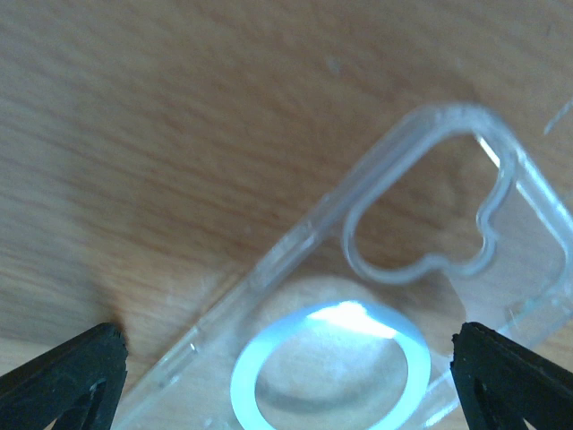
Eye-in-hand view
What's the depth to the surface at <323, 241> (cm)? 9.4 centimeters
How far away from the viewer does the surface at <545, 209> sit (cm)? 9.7 centimeters
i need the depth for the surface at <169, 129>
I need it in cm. 8.0 centimeters
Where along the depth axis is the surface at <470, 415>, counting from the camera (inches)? 3.3 inches
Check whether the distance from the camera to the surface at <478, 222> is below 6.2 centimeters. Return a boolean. false
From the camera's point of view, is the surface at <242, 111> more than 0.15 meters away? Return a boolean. false
